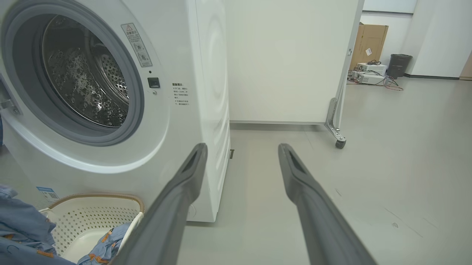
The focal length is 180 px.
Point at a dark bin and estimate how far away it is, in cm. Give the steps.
Location: (399, 64)
Edge pixels: (389, 63), (406, 68)
Size in pixels = √((406 − 389)² + (68 − 63)²) = 18 px
Physical size ≈ 22.6 cm
Depth = focal length × physical size / size in pixels = 180 × 22.6 / 18 = 226.0 cm
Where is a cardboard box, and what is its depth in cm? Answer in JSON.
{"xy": [369, 40], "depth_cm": 243.9}
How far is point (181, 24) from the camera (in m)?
0.302
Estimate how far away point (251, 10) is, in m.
0.794
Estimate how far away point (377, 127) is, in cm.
115.5
